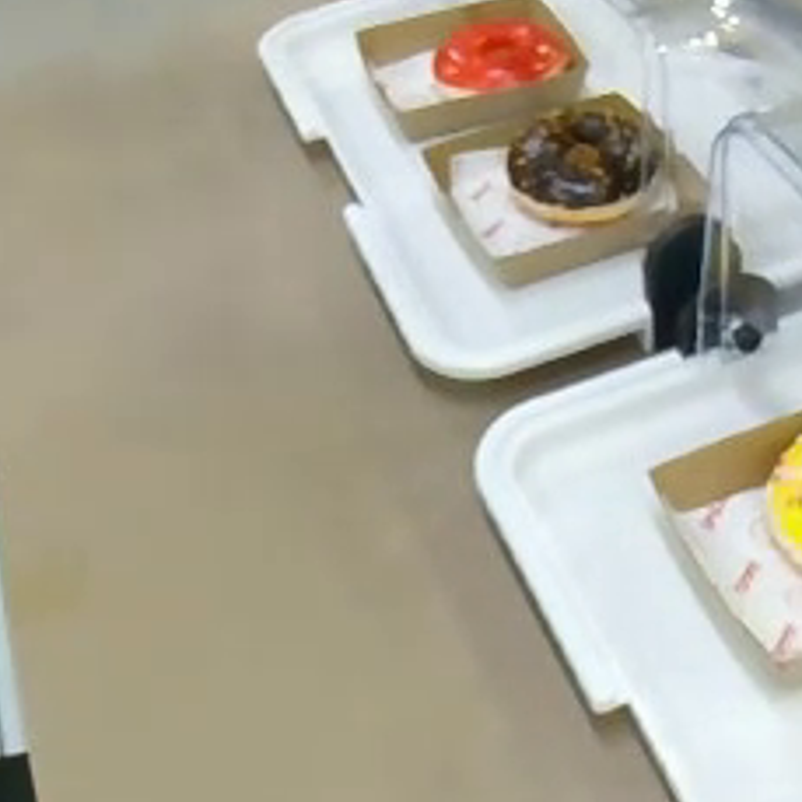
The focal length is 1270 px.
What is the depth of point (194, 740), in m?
0.584
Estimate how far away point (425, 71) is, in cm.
88.7
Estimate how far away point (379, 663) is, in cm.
59.3
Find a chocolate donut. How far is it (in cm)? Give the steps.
Location: (583, 169)
Opposite edges: (509, 164), (653, 164)
Size in the image = 653 - 509 = 144 px
True size: about 8.9 cm
Distance = focal length * true size / size in the image = 1270 * 8.9 / 144 = 78.5 cm
